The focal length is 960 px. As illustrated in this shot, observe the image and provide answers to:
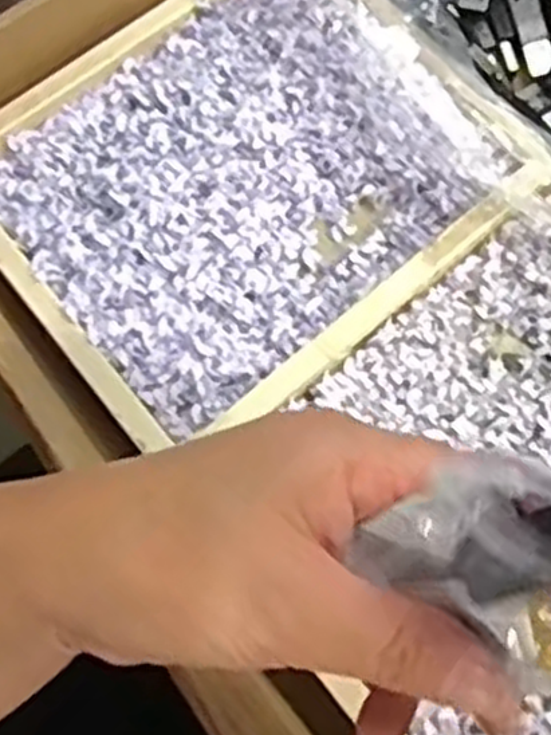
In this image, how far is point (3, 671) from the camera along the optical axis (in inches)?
10.14

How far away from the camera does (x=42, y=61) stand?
392 mm

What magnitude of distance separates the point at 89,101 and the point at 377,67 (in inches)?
4.74

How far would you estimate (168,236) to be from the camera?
1.195ft

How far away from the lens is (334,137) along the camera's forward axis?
0.38 m

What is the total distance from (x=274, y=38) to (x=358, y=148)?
0.06 m

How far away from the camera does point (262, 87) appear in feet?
1.24

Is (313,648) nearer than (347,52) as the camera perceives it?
Yes

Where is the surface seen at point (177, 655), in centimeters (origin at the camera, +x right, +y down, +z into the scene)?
(-2.1, 6.2, 22.6)

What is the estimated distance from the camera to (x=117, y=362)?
0.36 meters

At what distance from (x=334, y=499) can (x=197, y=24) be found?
249mm

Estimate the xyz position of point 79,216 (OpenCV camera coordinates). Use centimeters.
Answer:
(-7.6, -5.9, 37.4)

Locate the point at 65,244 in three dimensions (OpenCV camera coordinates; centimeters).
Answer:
(-8.0, -4.7, 36.9)

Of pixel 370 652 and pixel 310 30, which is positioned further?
pixel 310 30

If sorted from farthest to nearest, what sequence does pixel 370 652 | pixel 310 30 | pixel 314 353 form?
pixel 310 30
pixel 314 353
pixel 370 652

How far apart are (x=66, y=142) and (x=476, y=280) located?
6.86 inches

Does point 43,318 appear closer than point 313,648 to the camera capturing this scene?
No

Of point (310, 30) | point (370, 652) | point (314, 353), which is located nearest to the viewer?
point (370, 652)

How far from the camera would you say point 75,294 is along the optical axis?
365 millimetres

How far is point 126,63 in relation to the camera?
0.40 m

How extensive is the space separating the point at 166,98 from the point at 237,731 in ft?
0.75

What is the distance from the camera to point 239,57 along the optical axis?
0.39 m

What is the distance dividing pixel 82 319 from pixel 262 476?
0.16 metres
